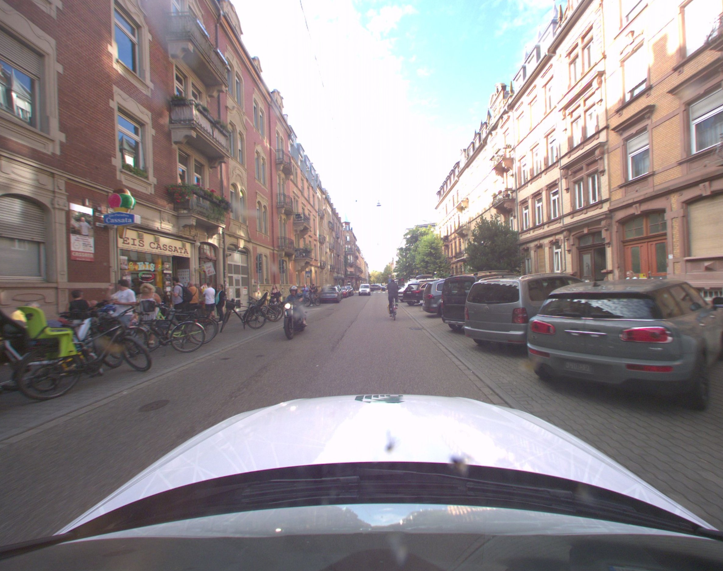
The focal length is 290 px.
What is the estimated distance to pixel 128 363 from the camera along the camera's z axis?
563cm

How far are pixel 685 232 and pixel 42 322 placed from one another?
18.3 metres

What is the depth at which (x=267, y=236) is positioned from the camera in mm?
22074

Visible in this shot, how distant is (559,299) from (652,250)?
12.9 meters

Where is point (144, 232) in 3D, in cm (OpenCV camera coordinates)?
(-746, -182, 1051)

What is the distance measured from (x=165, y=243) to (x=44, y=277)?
410cm

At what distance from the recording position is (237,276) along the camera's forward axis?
1769cm

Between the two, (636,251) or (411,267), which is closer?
(636,251)

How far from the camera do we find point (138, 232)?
1028cm

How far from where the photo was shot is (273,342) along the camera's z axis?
8.24 m

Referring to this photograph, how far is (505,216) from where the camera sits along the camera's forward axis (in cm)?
2618

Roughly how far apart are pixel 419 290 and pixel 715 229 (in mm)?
13545

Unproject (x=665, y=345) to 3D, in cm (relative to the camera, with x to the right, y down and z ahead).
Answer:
(328, 64, 303)

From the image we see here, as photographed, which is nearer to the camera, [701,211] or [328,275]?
[701,211]

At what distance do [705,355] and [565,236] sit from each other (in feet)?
55.7

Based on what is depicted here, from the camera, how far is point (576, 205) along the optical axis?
16.9 metres

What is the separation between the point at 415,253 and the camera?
1934 inches

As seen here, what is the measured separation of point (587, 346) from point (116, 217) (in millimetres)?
11556

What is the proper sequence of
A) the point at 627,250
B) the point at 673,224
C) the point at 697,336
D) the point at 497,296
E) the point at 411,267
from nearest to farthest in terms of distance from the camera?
the point at 697,336, the point at 497,296, the point at 673,224, the point at 627,250, the point at 411,267

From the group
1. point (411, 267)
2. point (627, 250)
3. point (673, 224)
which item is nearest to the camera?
point (673, 224)

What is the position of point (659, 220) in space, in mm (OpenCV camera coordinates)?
(14722, -3180, 13844)

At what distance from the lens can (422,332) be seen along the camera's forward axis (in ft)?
30.9

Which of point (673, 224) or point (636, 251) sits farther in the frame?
point (636, 251)
